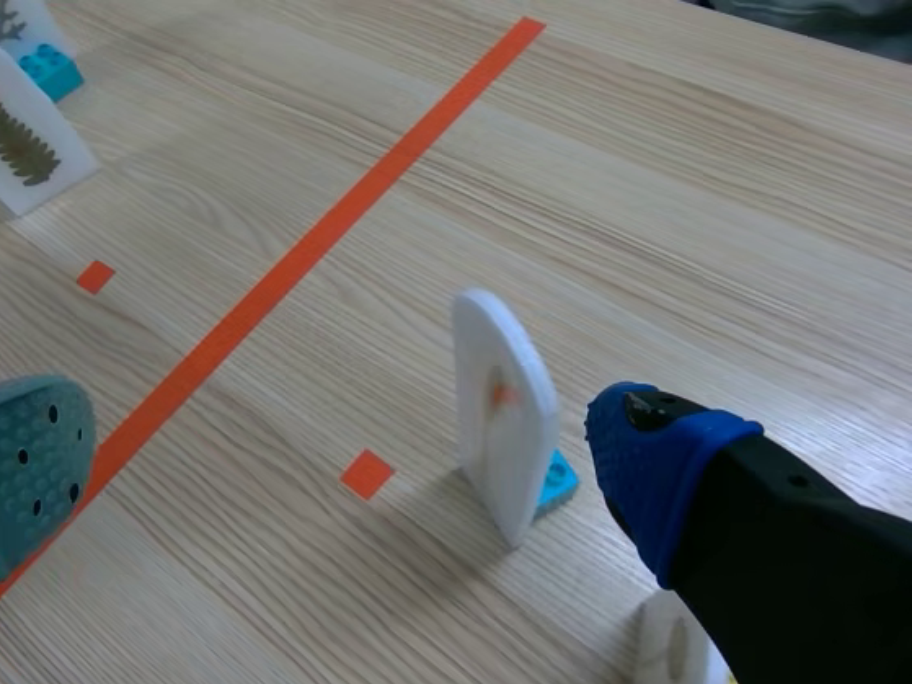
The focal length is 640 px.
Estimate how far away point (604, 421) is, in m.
0.107
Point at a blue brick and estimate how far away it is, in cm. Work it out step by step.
Position in the image: (49, 69)
Edges: (34, 51), (73, 90)
Size in pixels = √((73 − 34)² + (90 − 51)²) = 55 px
Physical size ≈ 4.0 cm
Distance = focal length × physical size / size in pixels = 640 × 4.0 / 55 = 46.5 cm
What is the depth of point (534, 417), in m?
0.190
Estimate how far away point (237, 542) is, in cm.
29.8
